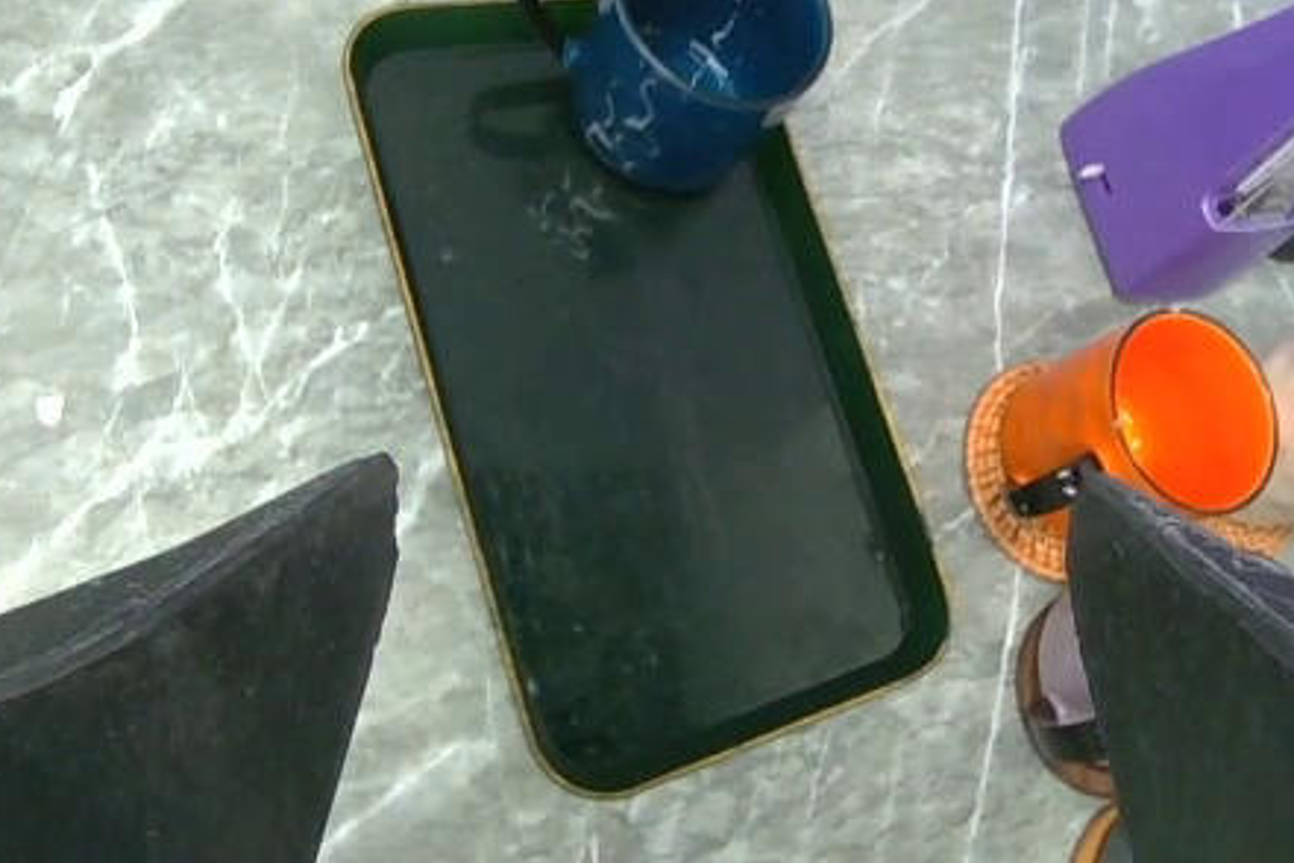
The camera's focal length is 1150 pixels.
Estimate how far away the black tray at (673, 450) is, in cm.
47.8
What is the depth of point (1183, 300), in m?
0.609
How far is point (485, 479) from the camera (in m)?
0.433
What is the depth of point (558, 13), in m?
0.480
